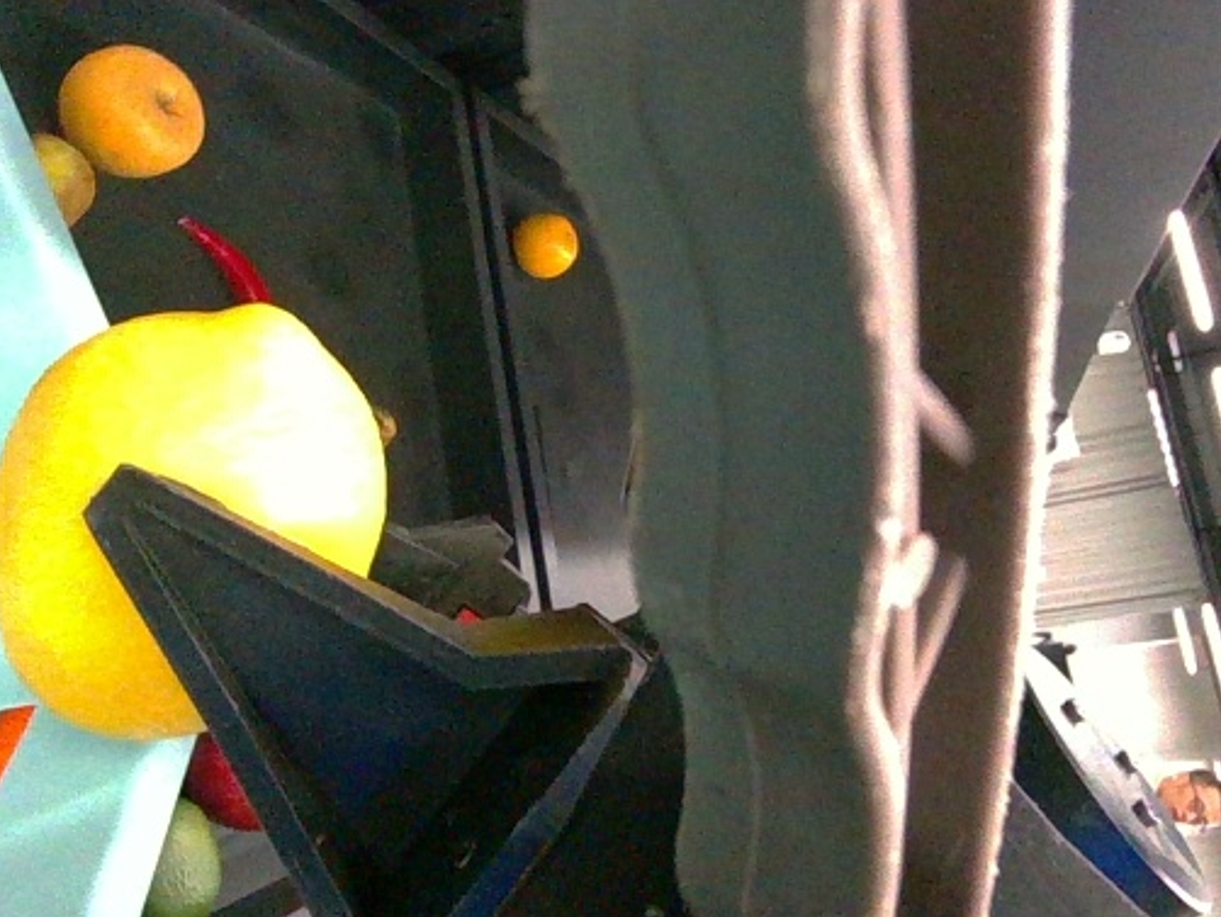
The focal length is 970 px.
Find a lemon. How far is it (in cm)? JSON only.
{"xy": [229, 402], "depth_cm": 14.9}
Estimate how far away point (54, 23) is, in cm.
61.7
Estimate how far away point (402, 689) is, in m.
0.129
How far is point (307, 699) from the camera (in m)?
0.129
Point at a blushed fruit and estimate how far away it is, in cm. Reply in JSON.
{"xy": [132, 113], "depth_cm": 58.7}
